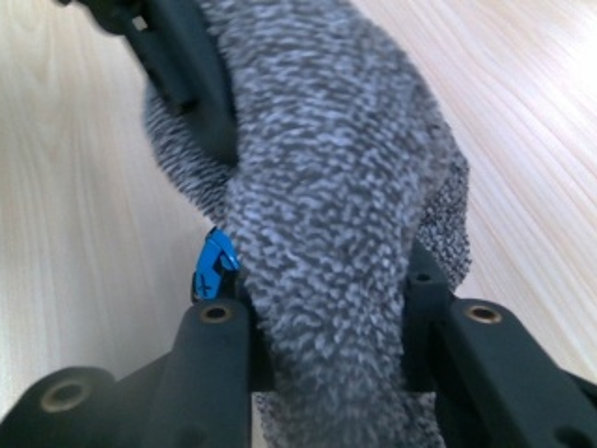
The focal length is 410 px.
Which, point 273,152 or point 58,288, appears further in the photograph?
point 58,288

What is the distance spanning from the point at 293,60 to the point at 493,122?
0.754 feet

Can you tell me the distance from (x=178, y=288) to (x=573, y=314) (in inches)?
7.82

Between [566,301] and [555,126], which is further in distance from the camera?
[555,126]

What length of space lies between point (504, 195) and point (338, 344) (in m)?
0.204

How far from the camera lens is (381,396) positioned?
0.071 metres

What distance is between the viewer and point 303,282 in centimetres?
7.1

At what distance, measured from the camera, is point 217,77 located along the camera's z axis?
0.244ft

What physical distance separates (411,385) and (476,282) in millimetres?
151

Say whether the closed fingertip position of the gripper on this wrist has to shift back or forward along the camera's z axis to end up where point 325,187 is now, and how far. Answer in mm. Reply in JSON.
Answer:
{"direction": "back", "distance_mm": 41}

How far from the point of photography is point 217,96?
0.243 ft

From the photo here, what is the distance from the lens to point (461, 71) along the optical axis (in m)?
0.286

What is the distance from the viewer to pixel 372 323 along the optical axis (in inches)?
2.81

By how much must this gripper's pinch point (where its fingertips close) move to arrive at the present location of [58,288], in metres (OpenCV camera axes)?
(-0.129, 0.027, 0.091)

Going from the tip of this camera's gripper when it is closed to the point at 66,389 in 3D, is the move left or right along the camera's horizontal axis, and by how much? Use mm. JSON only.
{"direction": "left", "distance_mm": 40}

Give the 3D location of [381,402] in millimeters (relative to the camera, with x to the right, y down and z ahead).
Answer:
(15, 31, 71)

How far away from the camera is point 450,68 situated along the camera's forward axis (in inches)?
11.29

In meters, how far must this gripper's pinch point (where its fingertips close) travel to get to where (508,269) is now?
0.147

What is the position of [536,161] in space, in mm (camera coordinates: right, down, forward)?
(145, -38, 249)

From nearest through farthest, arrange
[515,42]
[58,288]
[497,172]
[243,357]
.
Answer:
[243,357] → [58,288] → [497,172] → [515,42]

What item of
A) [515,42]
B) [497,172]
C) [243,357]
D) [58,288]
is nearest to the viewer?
[243,357]

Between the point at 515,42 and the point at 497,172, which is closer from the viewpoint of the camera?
the point at 497,172

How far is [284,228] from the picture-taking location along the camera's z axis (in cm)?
7.2

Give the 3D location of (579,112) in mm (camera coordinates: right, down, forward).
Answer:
(185, -73, 269)

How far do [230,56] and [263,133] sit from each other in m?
0.016

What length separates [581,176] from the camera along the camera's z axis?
24.5 cm

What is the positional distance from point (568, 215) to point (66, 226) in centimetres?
28.1
